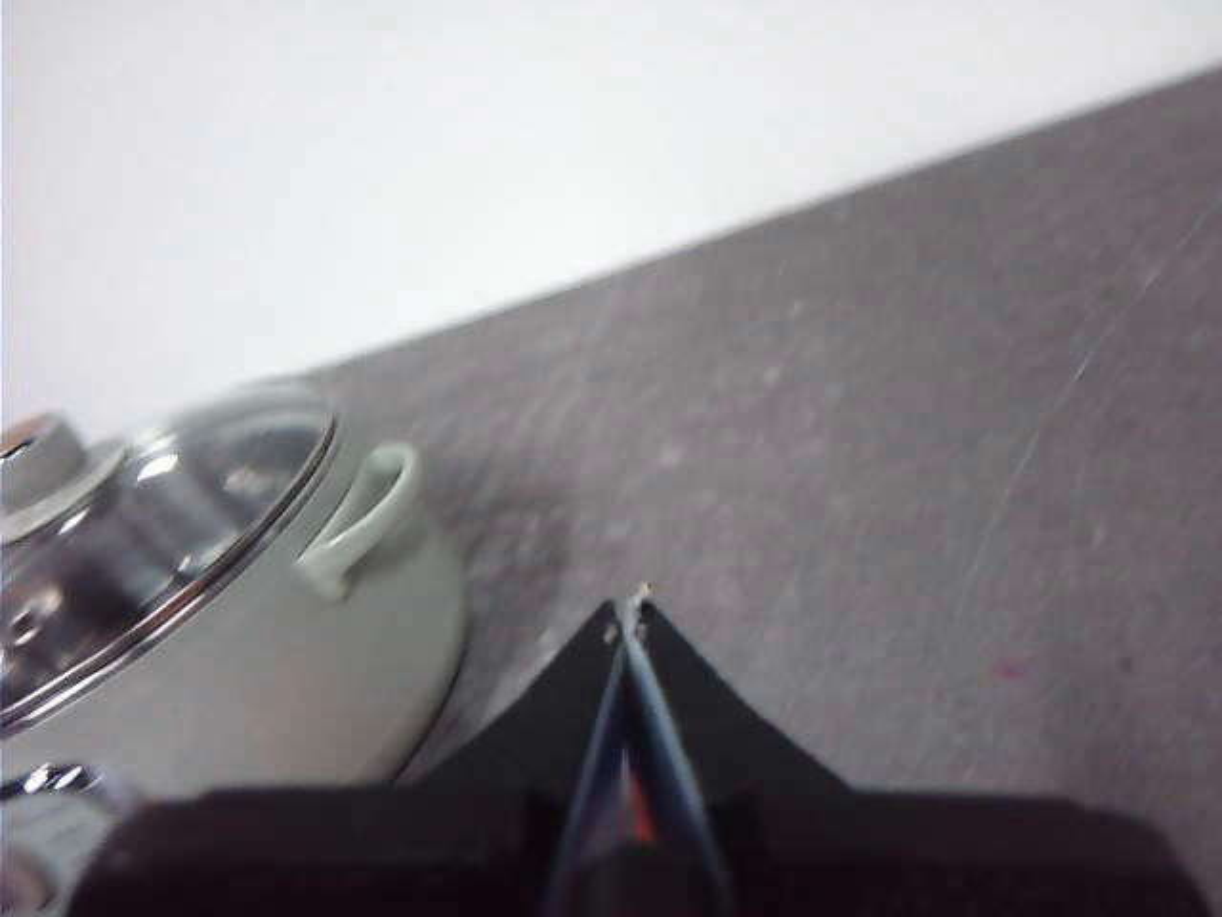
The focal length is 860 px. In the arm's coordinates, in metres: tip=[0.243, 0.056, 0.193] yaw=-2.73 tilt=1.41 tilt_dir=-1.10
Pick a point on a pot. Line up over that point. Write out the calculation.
Pot: pixel (249, 650)
Where the gripper would land: below the image
Error right in the image: about -0.176 m
Error up in the image: about 0.132 m
Image right, in the arm's axes = (cos(yaw), sin(yaw)) = (cos(-2.73), sin(-2.73)) = (-0.916, -0.400)
Image up, in the arm's axes = (-sin(yaw), cos(yaw)) = (0.400, -0.916)
Move = error right * image right + error up * image up = -0.176 * (-0.916, -0.400) + 0.132 * (0.400, -0.916) = (0.214, -0.051) m
New position = tip + move = (0.243, 0.056) + (0.214, -0.051) = (0.457, 0.005) m
Distance to move = sqrt(0.214^2 + (-0.051)^2) = 0.220 m
Lined up to begin with (within 0.02 m)? 0.220 >= 0.02, so no
